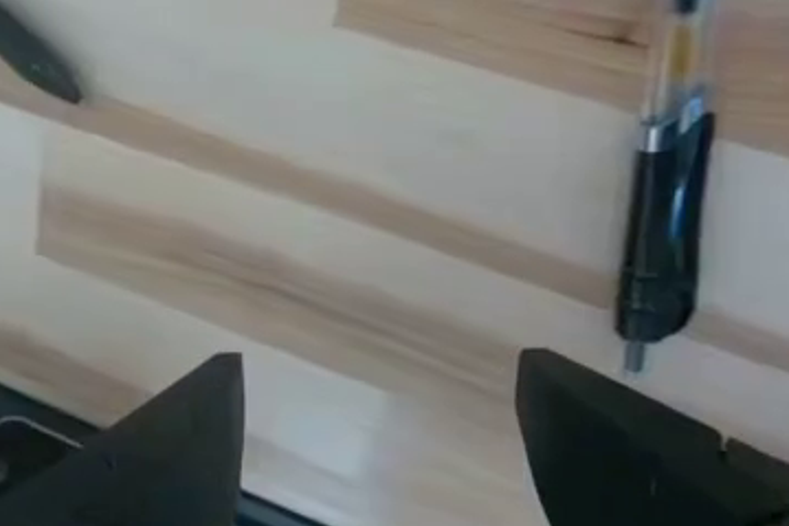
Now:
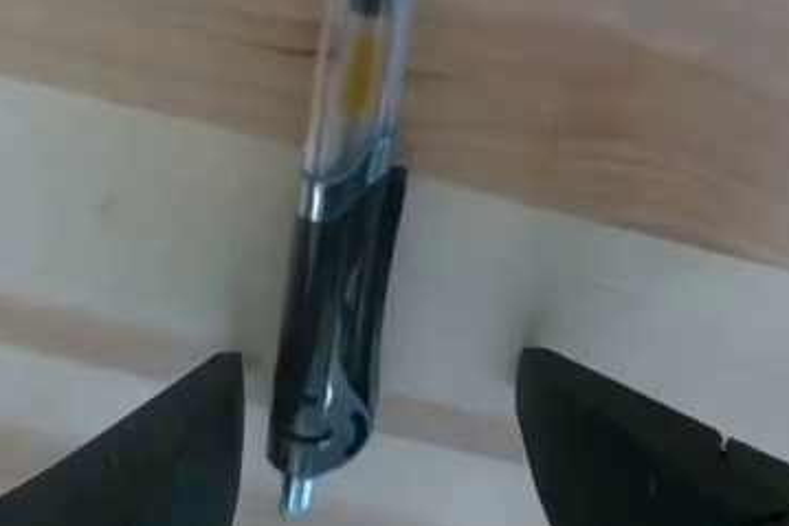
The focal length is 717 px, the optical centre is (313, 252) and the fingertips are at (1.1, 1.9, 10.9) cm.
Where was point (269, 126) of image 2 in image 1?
[593, 90]
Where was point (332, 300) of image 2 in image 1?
[664, 209]
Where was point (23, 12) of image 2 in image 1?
[432, 9]
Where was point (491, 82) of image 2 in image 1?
[747, 64]
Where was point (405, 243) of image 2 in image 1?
[711, 171]
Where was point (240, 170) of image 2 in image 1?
[567, 119]
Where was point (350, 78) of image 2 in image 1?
[674, 55]
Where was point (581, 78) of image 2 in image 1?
out of view
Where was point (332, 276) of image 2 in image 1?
[664, 191]
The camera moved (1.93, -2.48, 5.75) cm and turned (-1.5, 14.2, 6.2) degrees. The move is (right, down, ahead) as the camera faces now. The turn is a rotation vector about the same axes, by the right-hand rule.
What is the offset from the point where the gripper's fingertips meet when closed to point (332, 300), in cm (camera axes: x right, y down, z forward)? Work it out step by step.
In image 1: (664, 209)
Lens distortion: small
Without the rotation = (664, 209) rotated by (1.5, -14.2, -6.2) degrees = (458, 169)
Shift in y = 169 − 300 = -131 px
Pixels from centre = 169 − 252 = -83 px
Depth = (focal length × move down − pixels from centre × move ahead) ÷ shift = (717 × (-2.48) − (-83) × 5.75) ÷ (-131) = (-1778.16 − (-477.25)) ÷ (-131) = -1300.91 ÷ (-131) = 9.9 cm
Right of the camera = (x − centre x) × depth ÷ focal length = (332 − 313) × 9.9 ÷ 717 = 0.3 cm
Down from the camera = (y − centre y) × depth ÷ focal length = (300 − 252) × 9.9 ÷ 717 = 0.7 cm
Offset = (right, down, depth) − fingertips = (0.3, 0.7, 9.9) − (1.1, 1.9, 10.9) = (-0.8, -1.2, -1.0) cm
Would the fingertips close on that exact spot? maybe
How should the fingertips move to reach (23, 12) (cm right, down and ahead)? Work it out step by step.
In image 1: (432, 9)
Lens distortion: small
Without the rotation = (432, 9) rotated by (1.5, -14.2, -6.2) degrees = (226, -13)
Shift in x = 226 − 23 = 203 px
Pixels from centre = 226 − 313 = -87 px
Depth = (focal length × move right − pixels from centre × move ahead) ÷ shift = (717 × 1.93 − (-87) × 5.75) ÷ 203 = (1383.81 − (-500.25)) ÷ 203 = 1884.06 ÷ 203 = 9.3 cm
Right of the camera = (x − centre x) × depth ÷ focal length = (23 − 313) × 9.3 ÷ 717 = -3.8 cm
Down from the camera = (y − centre y) × depth ÷ focal length = (12 − 252) × 9.3 ÷ 717 = -3.1 cm
Offset = (right, down, depth) − fingertips = (-3.8, -3.1, 9.3) − (1.1, 1.9, 10.9) = (-4.9, -5.0, -1.6) cm
Would the fingertips close on that exact spot? no
